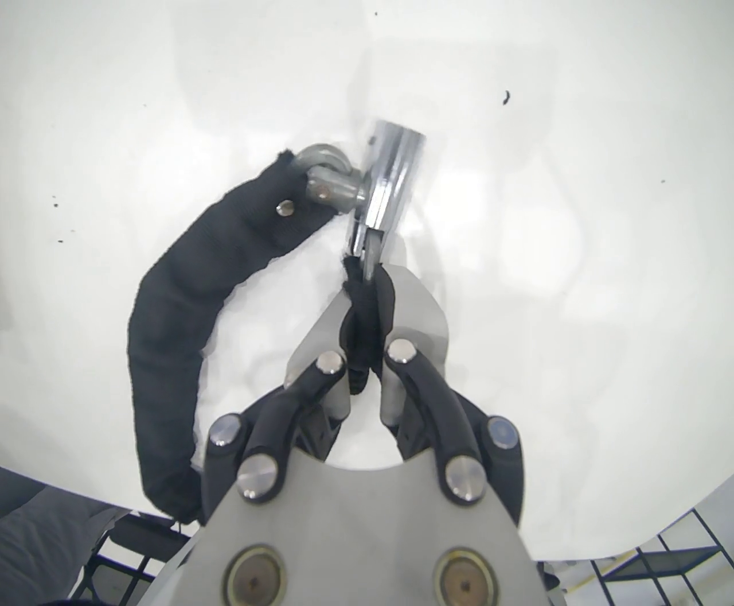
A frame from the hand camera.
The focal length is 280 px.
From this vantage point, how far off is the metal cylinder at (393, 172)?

Its depth is about 9.3 cm.

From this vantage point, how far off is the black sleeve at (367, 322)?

Its depth is about 10.8 cm.

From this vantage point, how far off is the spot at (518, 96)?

Its depth is about 9.6 cm.

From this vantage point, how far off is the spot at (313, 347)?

Its depth is about 9.1 cm.

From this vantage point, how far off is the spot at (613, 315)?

Its depth is about 13.5 cm.

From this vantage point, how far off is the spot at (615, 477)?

Its depth is about 19.5 cm.

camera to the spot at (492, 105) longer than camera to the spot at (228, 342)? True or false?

False

